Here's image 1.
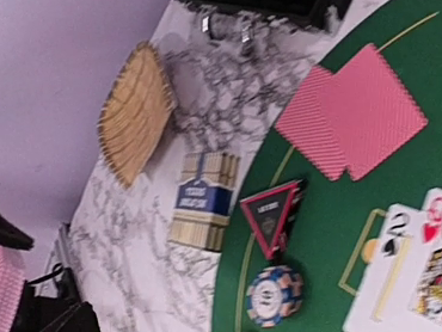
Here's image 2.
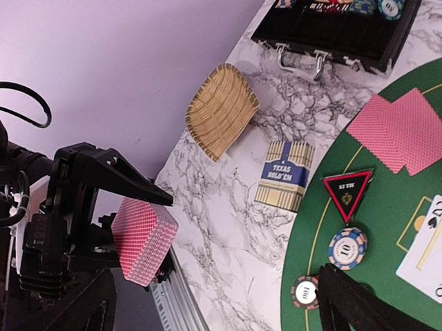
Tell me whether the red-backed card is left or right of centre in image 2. right
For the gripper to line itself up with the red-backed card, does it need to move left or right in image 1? right
